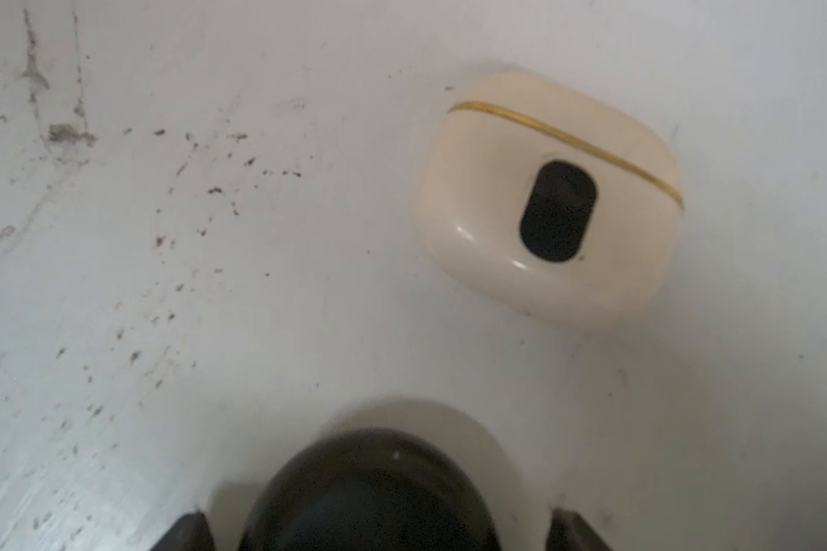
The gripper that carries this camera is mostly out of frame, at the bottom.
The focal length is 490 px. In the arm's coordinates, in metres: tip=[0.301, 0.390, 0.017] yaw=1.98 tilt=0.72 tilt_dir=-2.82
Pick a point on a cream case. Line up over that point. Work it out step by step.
Cream case: pixel (548, 198)
Spot straight below the gripper: (374, 541)
Offset right in the image ~ 0.032 m
Offset up in the image ~ 0.059 m
Image right, in the arm's axes = (cos(yaw), sin(yaw)) = (cos(1.98), sin(1.98)) = (-0.398, 0.917)
Image up, in the arm's axes = (-sin(yaw), cos(yaw)) = (-0.917, -0.398)
Move = offset right * image right + offset up * image up = 0.032 * (-0.398, 0.917) + 0.059 * (-0.917, -0.398) = (-0.067, 0.006) m
New position = tip + move = (0.301, 0.390) + (-0.067, 0.006) = (0.234, 0.396) m
Length of the move = sqrt((-0.067)**2 + 0.006**2) = 0.067 m
Already lined up (within 0.02 m)? 0.067 >= 0.02, so no
